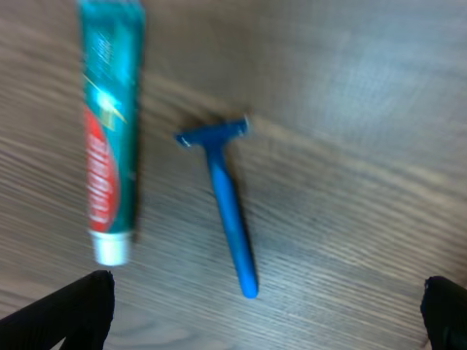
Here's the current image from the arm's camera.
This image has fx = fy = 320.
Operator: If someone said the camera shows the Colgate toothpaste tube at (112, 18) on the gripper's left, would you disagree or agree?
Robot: agree
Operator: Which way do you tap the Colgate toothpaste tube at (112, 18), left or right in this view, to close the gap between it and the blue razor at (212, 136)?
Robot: right
